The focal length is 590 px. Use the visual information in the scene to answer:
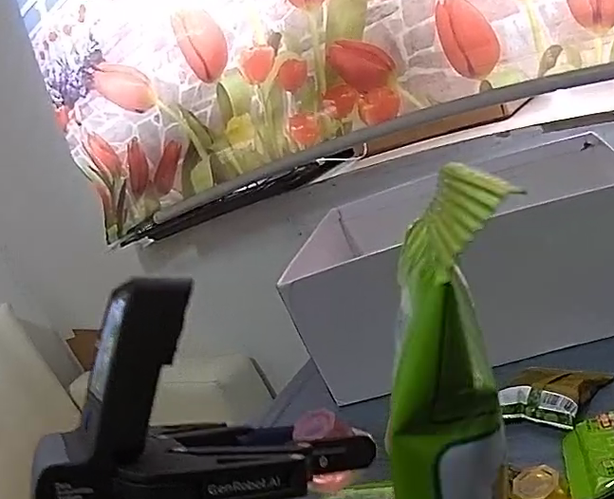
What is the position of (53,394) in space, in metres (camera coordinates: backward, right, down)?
(-1.321, -0.641, 0.310)

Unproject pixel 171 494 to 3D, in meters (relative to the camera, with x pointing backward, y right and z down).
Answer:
(-0.221, -0.060, 0.095)

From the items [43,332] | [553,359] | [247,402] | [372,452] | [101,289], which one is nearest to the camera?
[372,452]

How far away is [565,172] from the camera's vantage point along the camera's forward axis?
55.4 centimetres

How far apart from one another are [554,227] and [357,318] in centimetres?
16.4

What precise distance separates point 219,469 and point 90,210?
1.028 metres

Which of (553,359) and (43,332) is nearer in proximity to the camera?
(553,359)

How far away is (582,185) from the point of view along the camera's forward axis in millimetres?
550

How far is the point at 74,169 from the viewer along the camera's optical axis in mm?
1128

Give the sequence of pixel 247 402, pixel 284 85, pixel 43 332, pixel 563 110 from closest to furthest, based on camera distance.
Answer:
pixel 563 110, pixel 284 85, pixel 247 402, pixel 43 332

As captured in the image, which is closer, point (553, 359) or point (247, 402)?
point (553, 359)

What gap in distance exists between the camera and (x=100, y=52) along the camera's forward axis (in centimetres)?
88.1

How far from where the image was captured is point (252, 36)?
0.736 meters

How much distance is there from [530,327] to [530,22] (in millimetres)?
332

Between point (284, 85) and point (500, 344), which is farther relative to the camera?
point (284, 85)

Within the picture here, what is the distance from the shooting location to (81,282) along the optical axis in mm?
1292

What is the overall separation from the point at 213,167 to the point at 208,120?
6.8cm

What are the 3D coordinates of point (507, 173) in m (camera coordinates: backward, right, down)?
(-0.574, 0.200, -0.084)

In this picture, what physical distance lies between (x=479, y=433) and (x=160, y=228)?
0.957 m

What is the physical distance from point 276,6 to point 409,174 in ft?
0.924

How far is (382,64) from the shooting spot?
651mm

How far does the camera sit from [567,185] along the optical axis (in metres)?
0.556

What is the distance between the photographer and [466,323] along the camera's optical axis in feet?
0.196
